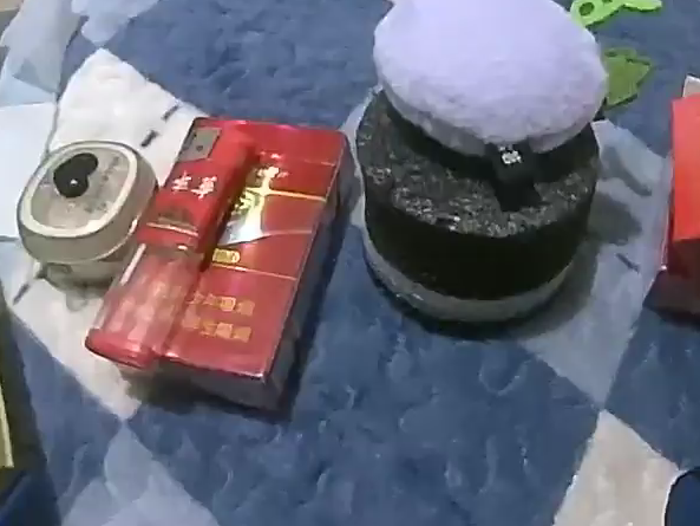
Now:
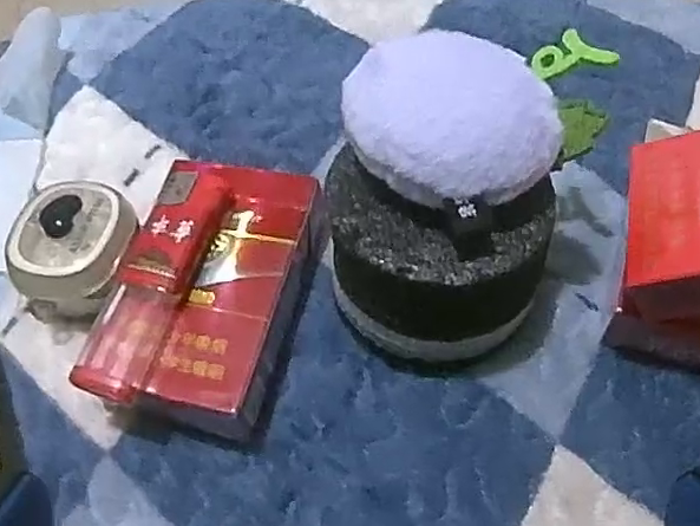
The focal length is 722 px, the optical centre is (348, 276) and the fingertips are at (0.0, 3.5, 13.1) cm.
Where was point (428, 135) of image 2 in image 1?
[467, 79]
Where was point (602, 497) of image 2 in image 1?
[650, 465]
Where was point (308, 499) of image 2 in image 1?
[340, 471]
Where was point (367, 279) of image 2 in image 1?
[403, 234]
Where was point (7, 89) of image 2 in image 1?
[19, 52]
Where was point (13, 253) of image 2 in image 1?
[25, 216]
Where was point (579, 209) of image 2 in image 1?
[616, 169]
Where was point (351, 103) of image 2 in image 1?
[384, 49]
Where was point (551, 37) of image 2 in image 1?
out of view
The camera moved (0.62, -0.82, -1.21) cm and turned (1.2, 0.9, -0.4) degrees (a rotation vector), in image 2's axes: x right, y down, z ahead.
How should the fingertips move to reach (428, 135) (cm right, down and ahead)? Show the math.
In image 1: (467, 79)
Lens distortion: too large to triangulate
Depth by eye ≈ 18.7 cm
Right of the camera = (x − centre x) × depth / focal length = (428 − 348) × 18.7 / 722 = 2.1 cm
Down from the camera = (y − centre y) × depth / focal length = (135 − 276) × 18.7 / 722 = -3.7 cm
Offset = (right, down, depth) − fingertips = (2.1, -3.7, 18.7) − (0.0, 3.5, 13.1) = (2.1, -7.2, 5.6) cm
Between the fingers? no
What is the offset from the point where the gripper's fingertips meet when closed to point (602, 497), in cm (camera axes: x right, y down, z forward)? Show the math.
In image 1: (650, 465)
Lens distortion: too large to triangulate
Depth by eye ≈ 20.4 cm
Right of the camera ≈ 7.8 cm
Down from the camera ≈ 6.7 cm
Offset = (right, down, depth) − fingertips = (7.8, 6.7, 20.4) − (0.0, 3.5, 13.1) = (7.8, 3.2, 7.3) cm
Between the fingers? no
